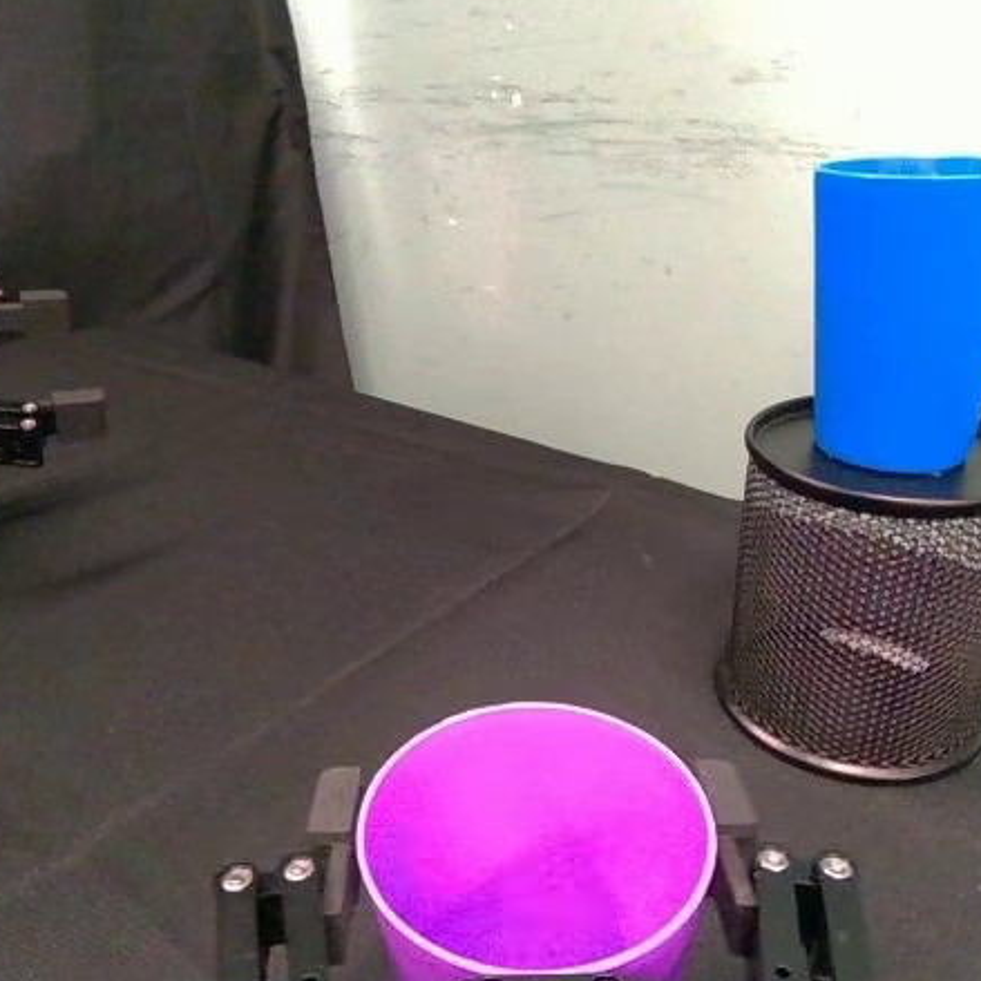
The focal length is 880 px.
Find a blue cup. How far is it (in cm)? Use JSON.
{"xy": [926, 242], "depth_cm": 21.8}
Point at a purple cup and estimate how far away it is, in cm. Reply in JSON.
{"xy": [539, 836], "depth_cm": 16.9}
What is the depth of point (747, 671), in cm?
29.3
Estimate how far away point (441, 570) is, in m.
0.400
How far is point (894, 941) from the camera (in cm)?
22.2
